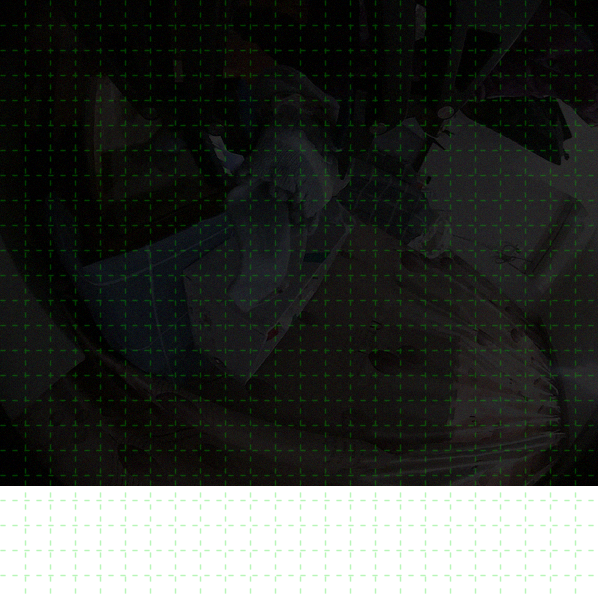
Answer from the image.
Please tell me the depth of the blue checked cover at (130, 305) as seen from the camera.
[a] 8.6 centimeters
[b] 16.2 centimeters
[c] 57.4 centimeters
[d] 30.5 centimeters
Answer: b
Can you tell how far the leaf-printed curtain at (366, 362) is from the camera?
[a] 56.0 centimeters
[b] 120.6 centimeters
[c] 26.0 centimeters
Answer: a
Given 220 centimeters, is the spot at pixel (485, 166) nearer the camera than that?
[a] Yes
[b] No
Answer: a
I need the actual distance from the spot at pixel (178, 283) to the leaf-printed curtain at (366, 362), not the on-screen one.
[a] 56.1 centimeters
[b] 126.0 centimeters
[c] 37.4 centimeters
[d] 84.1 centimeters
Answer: a
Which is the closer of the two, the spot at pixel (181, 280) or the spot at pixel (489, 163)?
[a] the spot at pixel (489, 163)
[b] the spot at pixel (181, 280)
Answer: b
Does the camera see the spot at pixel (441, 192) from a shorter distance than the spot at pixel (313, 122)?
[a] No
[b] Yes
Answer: a
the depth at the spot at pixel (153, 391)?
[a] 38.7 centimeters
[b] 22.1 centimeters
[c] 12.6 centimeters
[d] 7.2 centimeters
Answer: b
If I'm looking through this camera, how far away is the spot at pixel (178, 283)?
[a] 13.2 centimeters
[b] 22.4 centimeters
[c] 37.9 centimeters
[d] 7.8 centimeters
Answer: b
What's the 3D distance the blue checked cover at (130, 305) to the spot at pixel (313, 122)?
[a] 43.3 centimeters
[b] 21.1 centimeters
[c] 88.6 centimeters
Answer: b
